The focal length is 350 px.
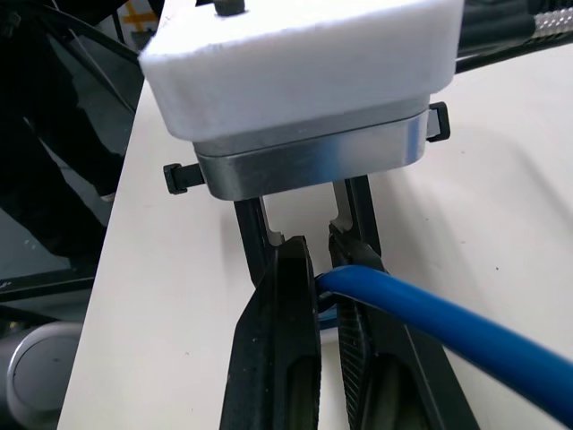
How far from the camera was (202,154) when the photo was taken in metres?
0.076

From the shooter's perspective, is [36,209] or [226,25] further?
[36,209]

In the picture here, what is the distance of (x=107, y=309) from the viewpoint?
6.86 inches

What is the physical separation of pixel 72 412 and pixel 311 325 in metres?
0.144

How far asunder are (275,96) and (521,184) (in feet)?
0.566

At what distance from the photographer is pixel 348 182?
0.352ft

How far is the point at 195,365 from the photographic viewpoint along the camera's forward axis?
154mm

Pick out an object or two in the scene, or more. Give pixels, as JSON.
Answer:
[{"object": "blue cable", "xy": [448, 327]}]

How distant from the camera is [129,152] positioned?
0.234 meters

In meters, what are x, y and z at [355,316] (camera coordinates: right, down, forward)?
(0.014, 0.019, 0.067)

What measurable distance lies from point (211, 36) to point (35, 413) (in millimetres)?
327

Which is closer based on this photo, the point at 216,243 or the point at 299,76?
the point at 299,76

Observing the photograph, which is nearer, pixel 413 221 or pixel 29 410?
pixel 413 221

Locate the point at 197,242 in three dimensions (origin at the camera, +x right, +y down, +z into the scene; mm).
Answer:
(-45, 14, 189)

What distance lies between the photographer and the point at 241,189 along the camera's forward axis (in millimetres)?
81

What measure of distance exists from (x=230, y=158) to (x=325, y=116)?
0.022 metres

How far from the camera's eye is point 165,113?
0.065 m

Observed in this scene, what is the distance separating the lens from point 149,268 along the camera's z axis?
0.184 m
